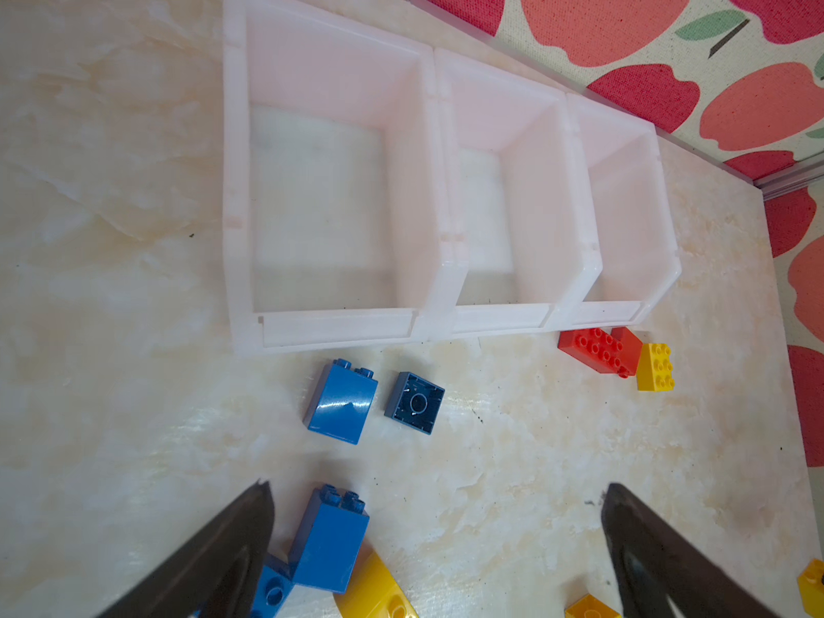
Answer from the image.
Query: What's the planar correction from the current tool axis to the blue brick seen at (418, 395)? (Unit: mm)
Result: 14 millimetres left, 77 millimetres down.
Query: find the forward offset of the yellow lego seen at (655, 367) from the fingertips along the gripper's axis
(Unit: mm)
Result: 233 millimetres.
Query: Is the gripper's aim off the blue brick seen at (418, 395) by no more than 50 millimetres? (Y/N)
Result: N.
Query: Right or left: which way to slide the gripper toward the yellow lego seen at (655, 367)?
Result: Right.
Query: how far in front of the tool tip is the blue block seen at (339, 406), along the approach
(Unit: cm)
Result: 10 centimetres.
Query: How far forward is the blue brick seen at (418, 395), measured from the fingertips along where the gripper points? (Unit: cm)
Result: 13 centimetres.
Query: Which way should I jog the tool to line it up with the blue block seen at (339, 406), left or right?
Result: Left.
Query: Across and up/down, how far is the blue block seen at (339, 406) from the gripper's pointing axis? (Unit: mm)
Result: 60 millimetres left, 58 millimetres down.
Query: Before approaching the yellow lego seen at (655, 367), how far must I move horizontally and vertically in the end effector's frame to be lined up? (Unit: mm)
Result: 229 millimetres right, 133 millimetres down.
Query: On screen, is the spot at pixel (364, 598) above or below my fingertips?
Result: Below.
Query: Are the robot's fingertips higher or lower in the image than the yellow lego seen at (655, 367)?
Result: Lower.
